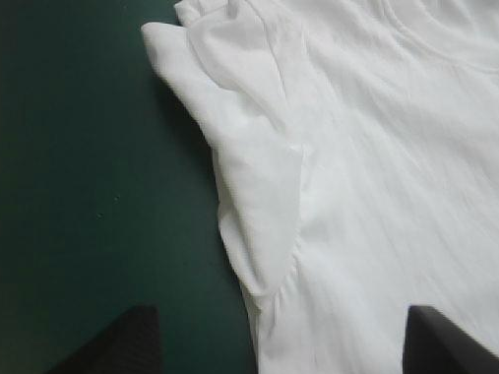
From where the picture was taken, the tucked sleeve at x=256, y=187 is about 11.4 in away.
The arm's lateral step to align the jaws with the tucked sleeve at x=256, y=187 is 0.6 in left.
